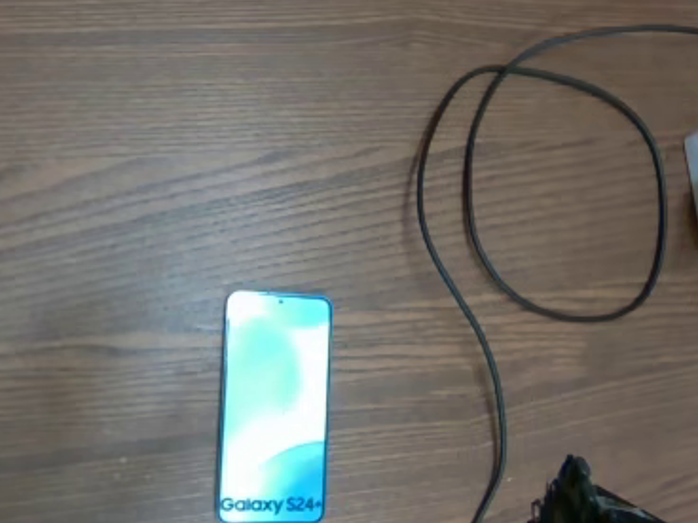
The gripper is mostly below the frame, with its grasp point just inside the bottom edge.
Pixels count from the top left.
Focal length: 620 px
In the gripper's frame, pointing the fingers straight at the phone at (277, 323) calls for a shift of 0.5 inches to the right and 5.5 inches down.
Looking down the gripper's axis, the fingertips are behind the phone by 12.1 inches.
